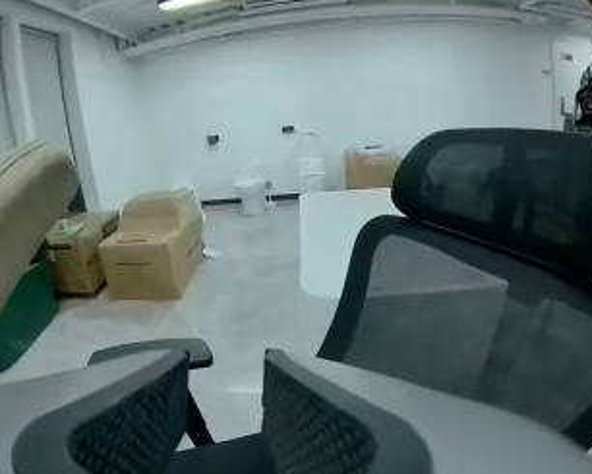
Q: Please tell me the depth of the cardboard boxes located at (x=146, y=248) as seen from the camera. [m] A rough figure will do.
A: 1.8 m.
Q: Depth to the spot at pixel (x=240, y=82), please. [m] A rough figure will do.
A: 3.7 m.
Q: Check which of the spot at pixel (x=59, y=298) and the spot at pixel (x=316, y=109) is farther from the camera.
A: The spot at pixel (x=316, y=109).
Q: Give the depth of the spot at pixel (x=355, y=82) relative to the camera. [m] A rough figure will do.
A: 3.8 m.
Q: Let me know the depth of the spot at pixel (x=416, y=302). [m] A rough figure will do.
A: 0.5 m.
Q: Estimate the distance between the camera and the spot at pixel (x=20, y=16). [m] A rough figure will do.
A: 1.5 m.
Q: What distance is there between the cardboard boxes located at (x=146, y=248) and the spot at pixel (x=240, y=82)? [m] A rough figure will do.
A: 3.0 m.
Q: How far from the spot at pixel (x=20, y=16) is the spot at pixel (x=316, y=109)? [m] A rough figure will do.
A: 3.7 m.
